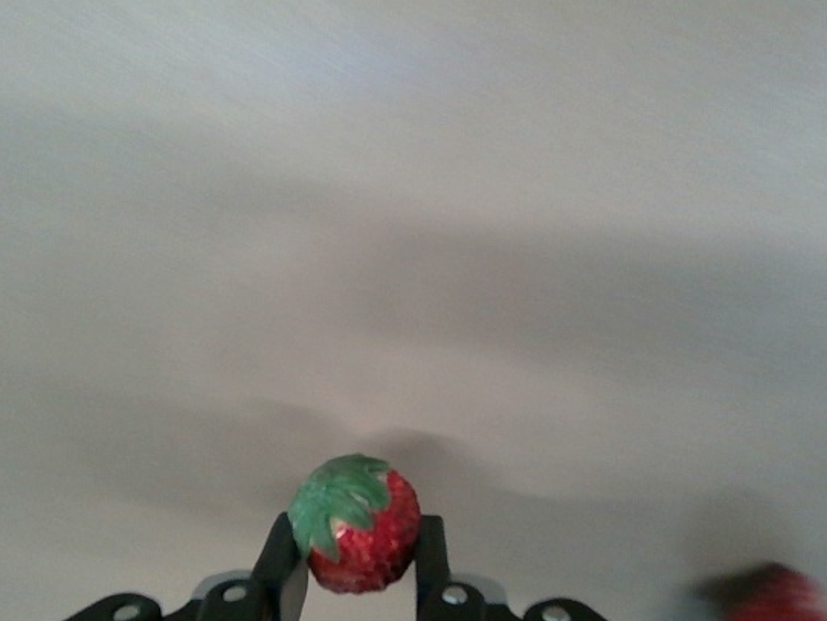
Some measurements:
Q1. Edge to edge, how wide is the red strawberry at (356, 516) (inches)?
A1. 1.2 inches

